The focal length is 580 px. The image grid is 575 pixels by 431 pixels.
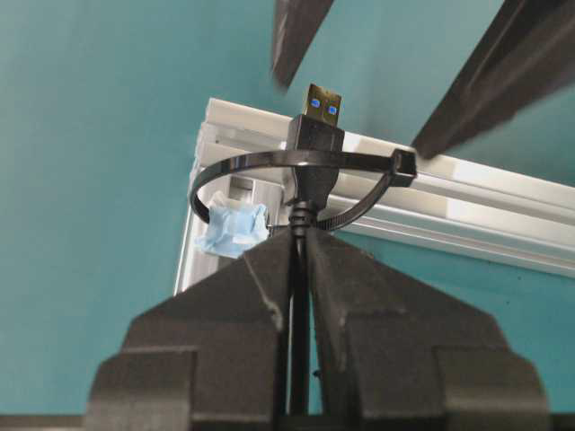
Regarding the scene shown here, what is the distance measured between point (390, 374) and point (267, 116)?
0.146 metres

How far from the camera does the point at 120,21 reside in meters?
0.240

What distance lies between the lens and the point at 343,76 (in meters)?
0.263

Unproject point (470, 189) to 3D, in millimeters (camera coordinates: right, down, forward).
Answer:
(72, -13, 227)

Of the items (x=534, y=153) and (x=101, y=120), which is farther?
(x=534, y=153)

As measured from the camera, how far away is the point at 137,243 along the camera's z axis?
211 millimetres

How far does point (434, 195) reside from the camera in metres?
0.220

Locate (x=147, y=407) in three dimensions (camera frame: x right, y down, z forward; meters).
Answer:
(-0.018, 0.025, 0.078)

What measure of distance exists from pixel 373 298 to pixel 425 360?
2.1 cm

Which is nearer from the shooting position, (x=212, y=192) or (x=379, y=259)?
(x=212, y=192)

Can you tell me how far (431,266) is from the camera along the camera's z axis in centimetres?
24.4

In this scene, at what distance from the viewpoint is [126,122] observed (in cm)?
22.5

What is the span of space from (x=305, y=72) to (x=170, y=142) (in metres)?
0.071

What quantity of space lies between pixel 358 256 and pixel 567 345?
17.0 centimetres

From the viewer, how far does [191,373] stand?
7.8 cm

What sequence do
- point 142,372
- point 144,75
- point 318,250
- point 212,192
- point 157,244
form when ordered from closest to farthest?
1. point 142,372
2. point 318,250
3. point 212,192
4. point 157,244
5. point 144,75

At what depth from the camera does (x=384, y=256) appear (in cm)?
23.9

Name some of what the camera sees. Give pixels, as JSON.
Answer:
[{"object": "thin black wire", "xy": [300, 323]}]
